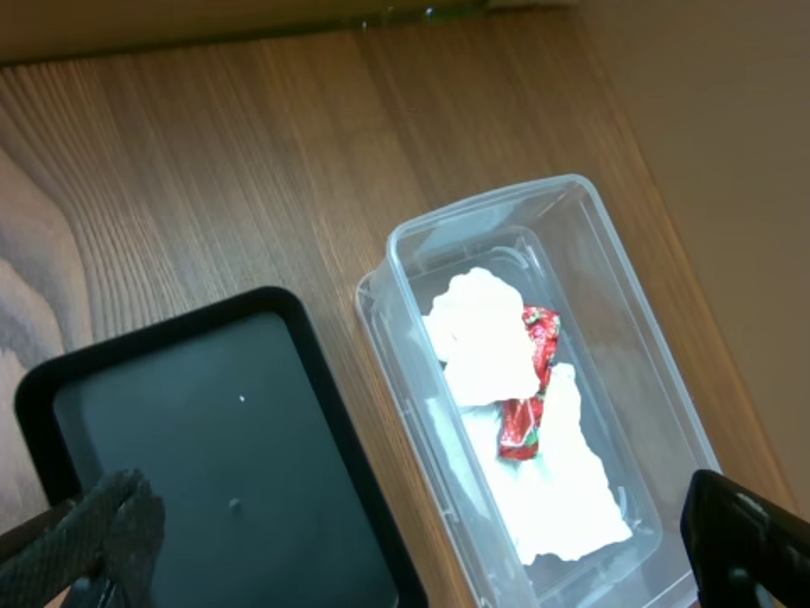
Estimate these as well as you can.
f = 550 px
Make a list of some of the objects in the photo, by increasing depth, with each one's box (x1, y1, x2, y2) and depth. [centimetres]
1. black tray: [15, 287, 425, 608]; 40.1 cm
2. red candy wrapper: [498, 306, 560, 461]; 44.0 cm
3. crumpled white tissue: [424, 269, 540, 407]; 45.3 cm
4. crumpled white tissue: [461, 363, 631, 566]; 45.9 cm
5. clear plastic container: [358, 176, 717, 608]; 49.1 cm

